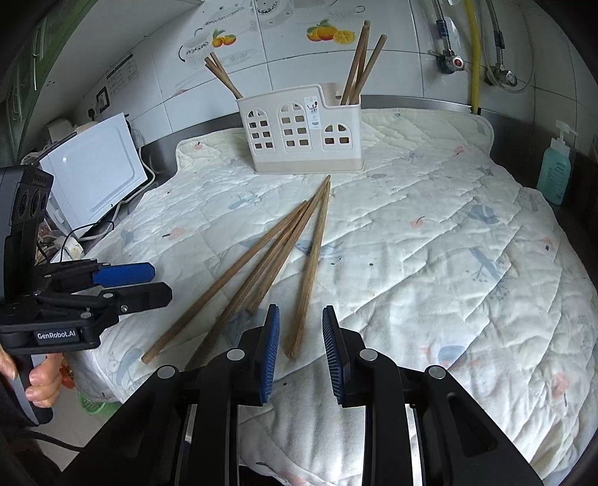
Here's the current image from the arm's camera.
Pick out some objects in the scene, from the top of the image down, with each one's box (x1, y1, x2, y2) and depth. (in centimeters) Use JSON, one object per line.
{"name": "wooden chopstick", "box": [205, 57, 243, 99], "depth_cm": 26.7}
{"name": "white plastic basket", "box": [237, 83, 363, 173], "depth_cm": 30.8}
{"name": "wooden chopstick", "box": [246, 175, 330, 314], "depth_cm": 19.2}

